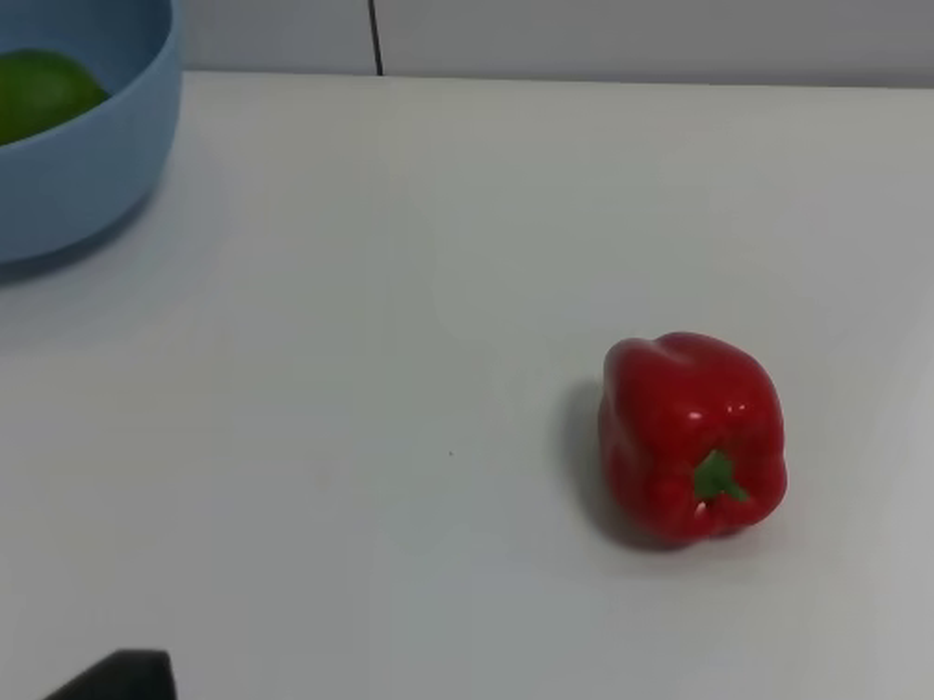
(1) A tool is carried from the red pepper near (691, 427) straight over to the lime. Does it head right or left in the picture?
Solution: Left
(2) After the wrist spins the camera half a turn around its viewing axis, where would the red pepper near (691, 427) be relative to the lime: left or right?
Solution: Left
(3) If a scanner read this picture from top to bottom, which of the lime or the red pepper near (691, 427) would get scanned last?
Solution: The red pepper
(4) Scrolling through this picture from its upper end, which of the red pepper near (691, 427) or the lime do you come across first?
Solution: The lime
